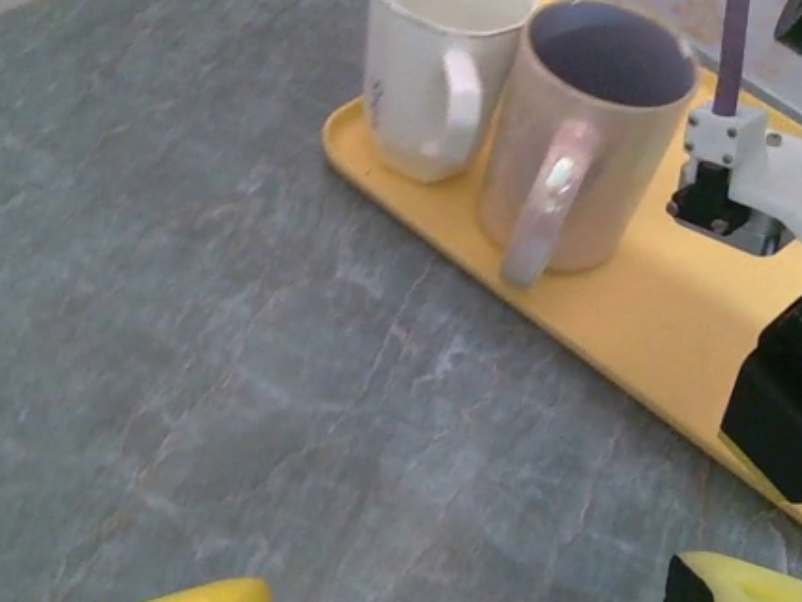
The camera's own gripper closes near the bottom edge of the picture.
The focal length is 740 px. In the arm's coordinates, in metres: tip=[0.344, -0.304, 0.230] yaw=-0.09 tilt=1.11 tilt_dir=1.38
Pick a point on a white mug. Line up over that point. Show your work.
White mug: pixel (439, 47)
Going straight down, the gripper lands: below the image
Gap right in the image ≈ 0.006 m
Gap up in the image ≈ 0.279 m
Image right, in the arm's axes = (cos(yaw), sin(yaw)) = (cos(-0.09), sin(-0.09)) = (0.996, -0.090)
Image up, in the arm's axes = (-sin(yaw), cos(yaw)) = (0.090, 0.996)
Move = gap right × image right + gap up × image up = 0.006 × (0.996, -0.090) + 0.279 × (0.090, 0.996) = (0.031, 0.277) m
New position = tip + move = (0.344, -0.304) + (0.031, 0.277) = (0.375, -0.027) m
Length of the move = √(0.031² + 0.277²) = 0.279 m
Lined up to begin with (within 0.02 m)? 0.279 ≥ 0.02, so no
